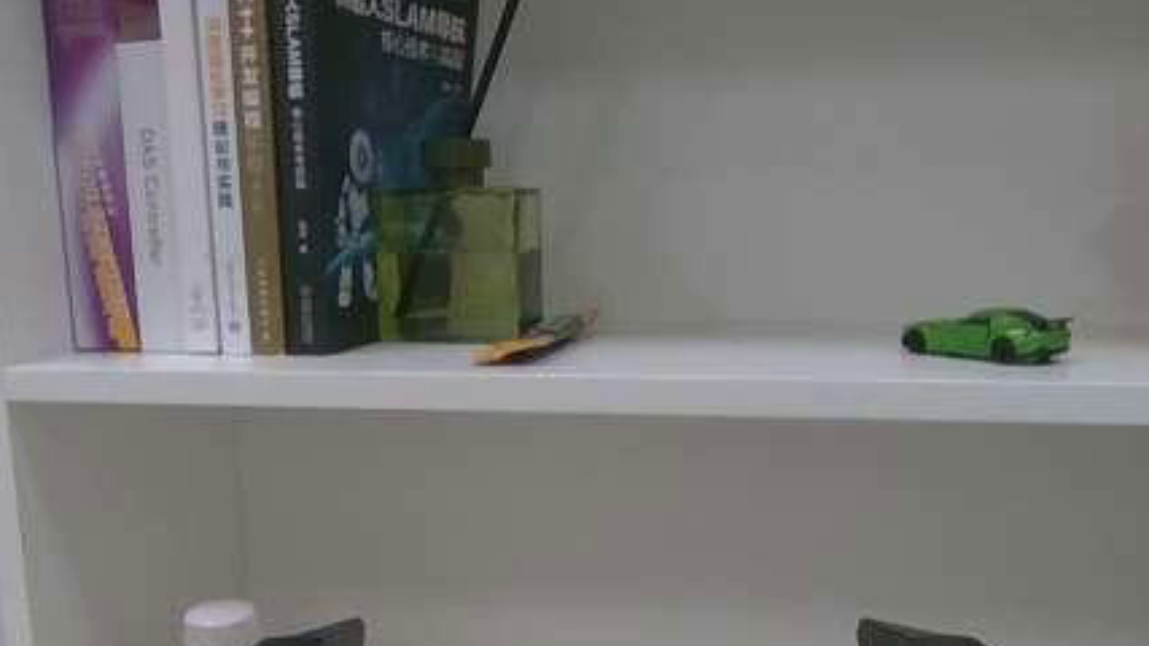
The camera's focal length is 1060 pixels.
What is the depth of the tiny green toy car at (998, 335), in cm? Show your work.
Actual size ~ 7.9 cm
Opposite edges: (902, 335), (1069, 335)
Size in pixels = 1069 - 902 = 167 px
Distance = focal length * actual size / size in pixels = 1060 * 7.9 / 167 = 50.1 cm
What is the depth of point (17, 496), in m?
0.566
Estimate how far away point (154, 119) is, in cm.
57.3
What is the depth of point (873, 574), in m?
0.719
